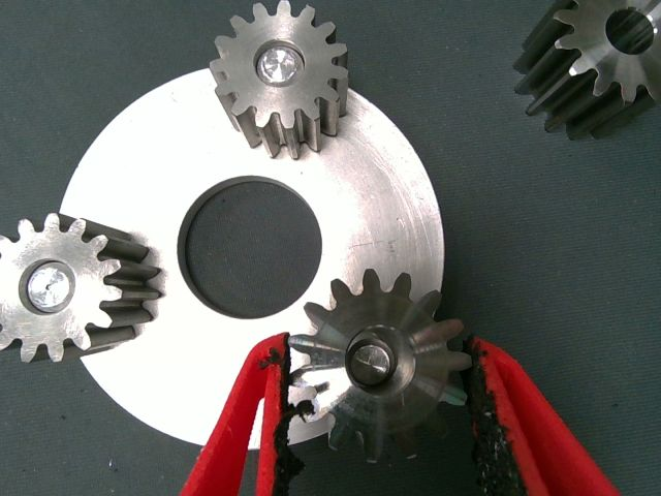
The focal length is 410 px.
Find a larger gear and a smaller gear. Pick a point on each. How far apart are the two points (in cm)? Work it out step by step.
Larger gear: pixel (589, 62), depth ~ 13.1 cm
Smaller gear: pixel (74, 276), depth ~ 11.4 cm
Difference across the image ~ 17.2 cm
Depth difference = 13.1 - 11.4 = 1.7 cm
Total distance = sqrt(difference across the image**2 + depth difference**2) = sqrt(17.2**2 + 1.7**2) = 17.3 cm
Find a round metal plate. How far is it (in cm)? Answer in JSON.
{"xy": [172, 147], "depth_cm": 14.5}
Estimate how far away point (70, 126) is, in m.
0.152
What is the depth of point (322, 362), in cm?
8.6
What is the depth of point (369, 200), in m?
0.146
